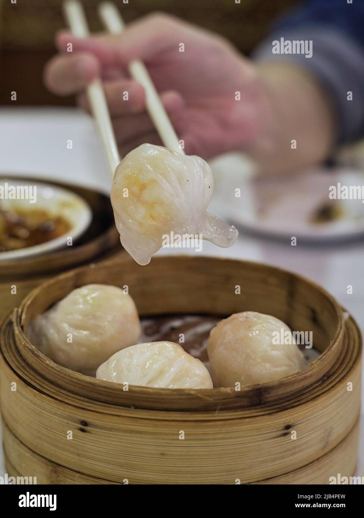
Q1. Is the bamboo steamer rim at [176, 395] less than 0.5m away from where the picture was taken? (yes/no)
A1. yes

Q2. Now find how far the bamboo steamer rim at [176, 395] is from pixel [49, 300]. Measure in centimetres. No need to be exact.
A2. Straight line: 13cm.

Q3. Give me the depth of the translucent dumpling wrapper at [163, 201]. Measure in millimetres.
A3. Around 399mm.

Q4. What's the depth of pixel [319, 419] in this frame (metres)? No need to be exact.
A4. I'd estimate 0.39m.

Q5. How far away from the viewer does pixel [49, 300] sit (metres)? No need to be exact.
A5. Around 0.47m.

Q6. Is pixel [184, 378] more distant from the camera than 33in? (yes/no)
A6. no

